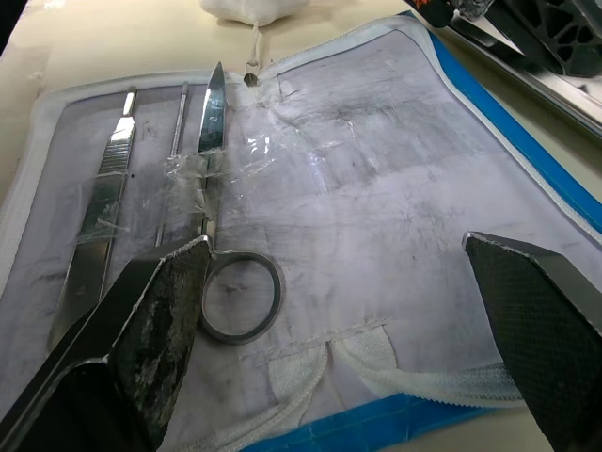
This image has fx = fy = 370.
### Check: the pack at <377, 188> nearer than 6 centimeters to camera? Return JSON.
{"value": false}

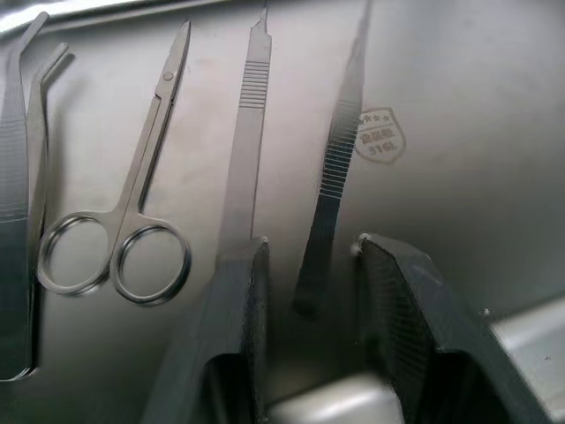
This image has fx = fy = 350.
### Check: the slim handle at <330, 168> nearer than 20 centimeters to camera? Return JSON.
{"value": true}

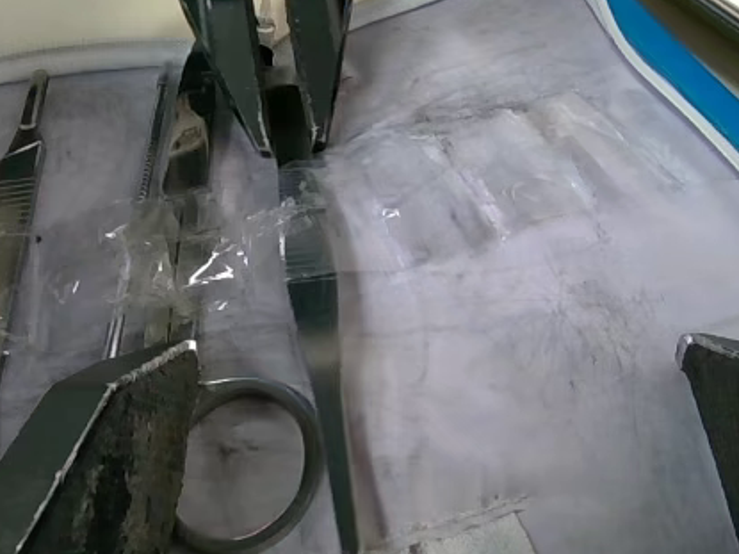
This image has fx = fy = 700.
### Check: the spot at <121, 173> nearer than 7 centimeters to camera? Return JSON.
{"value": false}

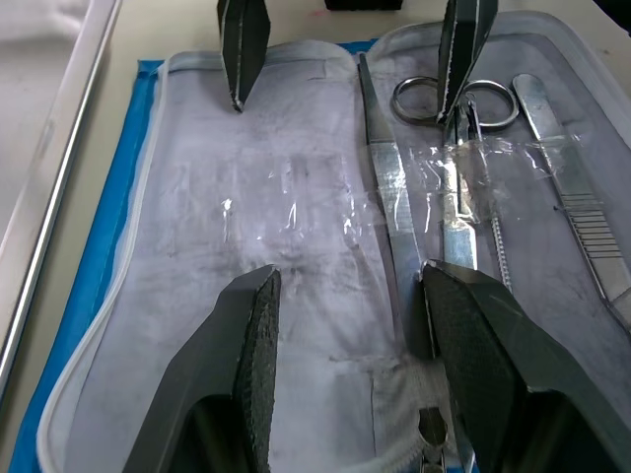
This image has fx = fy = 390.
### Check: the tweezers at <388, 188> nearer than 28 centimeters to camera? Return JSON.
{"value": true}

